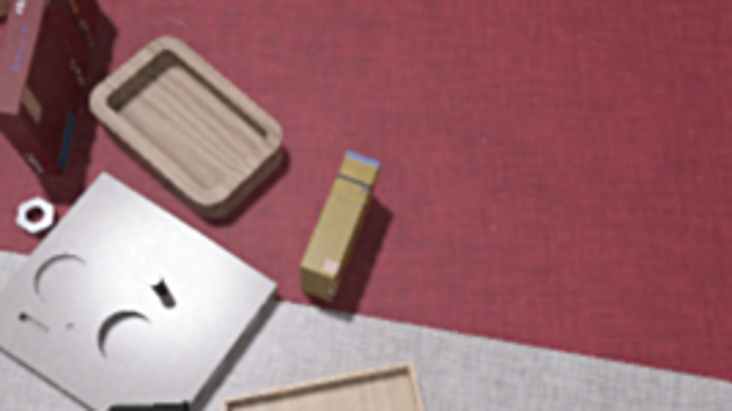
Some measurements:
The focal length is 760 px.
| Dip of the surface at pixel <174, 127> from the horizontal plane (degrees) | 0 |
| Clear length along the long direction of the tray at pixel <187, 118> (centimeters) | 9.4 |
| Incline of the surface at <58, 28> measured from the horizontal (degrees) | 90 |
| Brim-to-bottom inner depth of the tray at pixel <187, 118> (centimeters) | 1.7 |
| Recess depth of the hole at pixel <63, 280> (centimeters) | 0.5 |
